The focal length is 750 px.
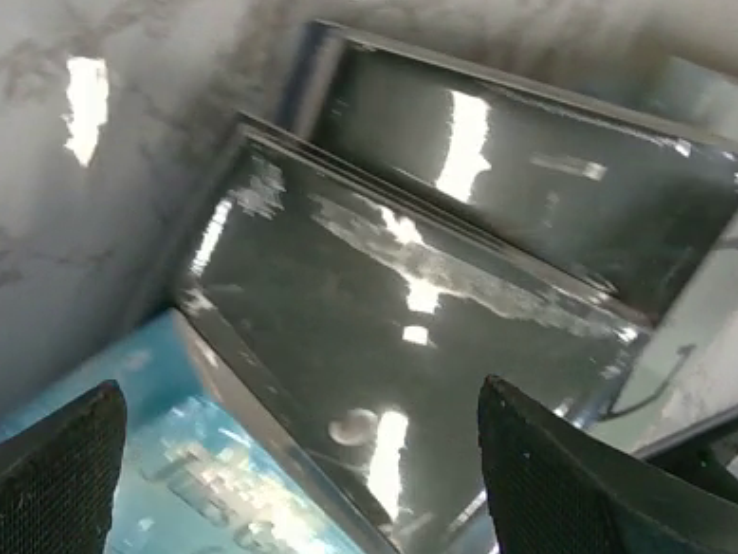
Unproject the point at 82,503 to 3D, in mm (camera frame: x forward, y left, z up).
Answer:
(116, 47, -37)

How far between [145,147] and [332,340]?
69 millimetres

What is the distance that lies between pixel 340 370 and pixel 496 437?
75 mm

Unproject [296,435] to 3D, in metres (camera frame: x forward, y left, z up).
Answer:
(0.204, 0.020, -0.044)

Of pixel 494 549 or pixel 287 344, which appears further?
pixel 494 549

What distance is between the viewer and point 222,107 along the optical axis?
18.6 centimetres

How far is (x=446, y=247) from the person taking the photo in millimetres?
194

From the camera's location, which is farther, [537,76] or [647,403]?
[647,403]

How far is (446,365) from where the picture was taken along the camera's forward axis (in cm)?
21.9

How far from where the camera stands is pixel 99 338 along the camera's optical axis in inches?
8.08

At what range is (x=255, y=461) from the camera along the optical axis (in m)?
0.17

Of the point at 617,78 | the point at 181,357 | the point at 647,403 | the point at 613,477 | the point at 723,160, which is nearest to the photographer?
the point at 613,477

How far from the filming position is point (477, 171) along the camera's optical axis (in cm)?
20.3

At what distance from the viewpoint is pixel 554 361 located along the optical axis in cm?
23.4

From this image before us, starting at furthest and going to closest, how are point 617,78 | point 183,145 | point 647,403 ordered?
1. point 647,403
2. point 617,78
3. point 183,145

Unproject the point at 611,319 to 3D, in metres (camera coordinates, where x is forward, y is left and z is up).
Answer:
(0.230, -0.073, -0.013)

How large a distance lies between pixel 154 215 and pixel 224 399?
0.06m

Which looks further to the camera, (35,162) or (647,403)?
(647,403)

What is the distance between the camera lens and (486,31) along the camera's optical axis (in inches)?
8.76

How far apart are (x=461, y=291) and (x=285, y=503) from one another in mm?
73

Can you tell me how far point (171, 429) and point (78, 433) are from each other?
1.67 inches

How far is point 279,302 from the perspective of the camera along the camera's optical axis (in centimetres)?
18.4

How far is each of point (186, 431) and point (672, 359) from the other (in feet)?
0.92
